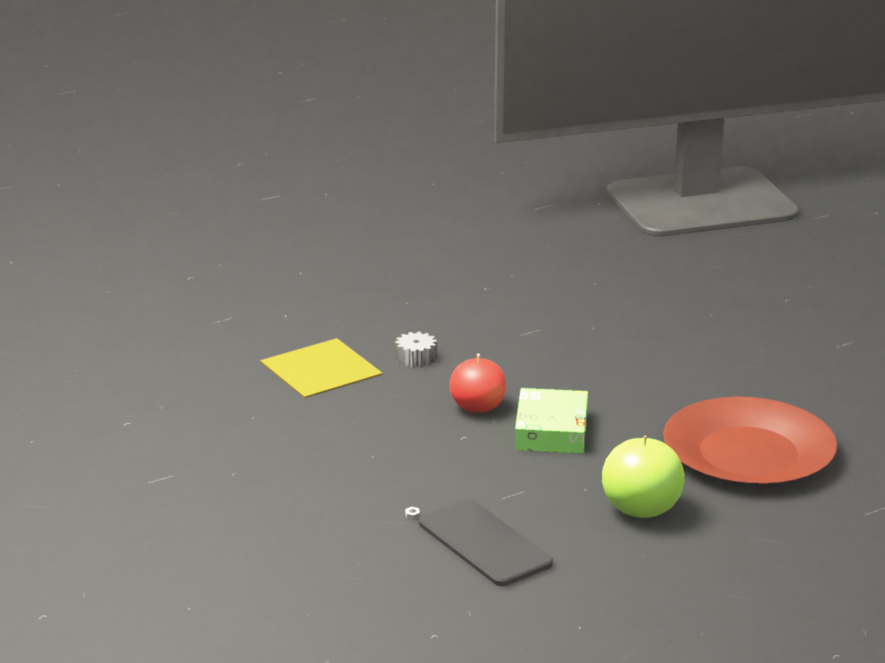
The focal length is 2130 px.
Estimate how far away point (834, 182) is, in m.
2.892
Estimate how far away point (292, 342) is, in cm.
247.2
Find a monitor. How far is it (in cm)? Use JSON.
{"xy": [684, 85], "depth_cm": 273.7}
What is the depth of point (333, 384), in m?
2.375
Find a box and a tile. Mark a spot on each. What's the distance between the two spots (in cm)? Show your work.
Box: at (551, 420), depth ≈ 225.2 cm
Tile: at (321, 368), depth ≈ 240.9 cm
Difference across the image ≈ 25.8 cm
Depth difference = 240.9 - 225.2 = 15.7 cm
Distance = √(difference across the image² + depth difference²) = √(25.8² + 15.7²) = 30.2 cm
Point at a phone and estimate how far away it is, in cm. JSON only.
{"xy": [486, 542], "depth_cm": 207.7}
